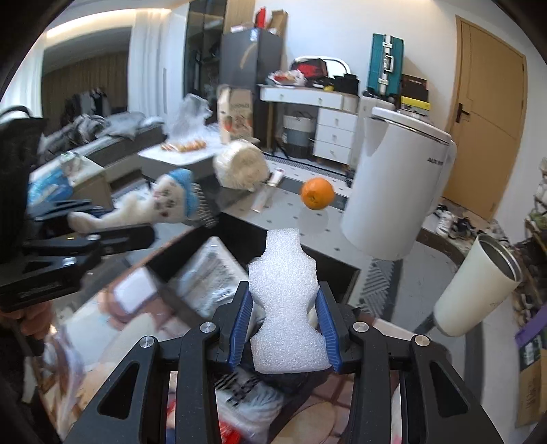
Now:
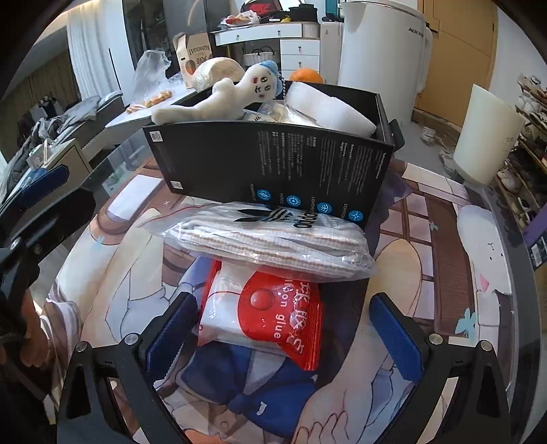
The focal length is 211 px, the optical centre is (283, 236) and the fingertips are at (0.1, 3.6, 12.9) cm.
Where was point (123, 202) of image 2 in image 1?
[128, 290]
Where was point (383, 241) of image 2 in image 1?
[308, 403]
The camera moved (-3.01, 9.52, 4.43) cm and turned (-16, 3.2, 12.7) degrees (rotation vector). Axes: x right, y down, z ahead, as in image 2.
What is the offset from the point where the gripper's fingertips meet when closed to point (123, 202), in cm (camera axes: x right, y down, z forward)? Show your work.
Same point in image 1: (128, 290)
Lens distortion: too large to triangulate
Depth by eye ≈ 17.8 cm
Right of the camera ≈ -17.5 cm
Down from the camera ≈ -3.8 cm
From the fingertips = (right, down, depth) − fingertips = (-17.5, -3.8, 17.8) − (0.1, 3.6, 12.9) = (-17.6, -7.4, 4.9) cm
If I closed now, would that point be between the fingertips? no
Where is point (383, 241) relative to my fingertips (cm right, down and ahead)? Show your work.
Same point in image 1: (308, 403)
Lens distortion: too large to triangulate
Depth by eye ≈ 14.1 cm
Right of the camera ≈ 7.3 cm
Down from the camera ≈ 0.4 cm
From the fingertips = (right, down, depth) − fingertips = (7.3, 0.4, 14.1) − (0.1, 3.6, 12.9) = (7.2, -3.2, 1.2) cm
If I closed now, would that point be between the fingertips? no
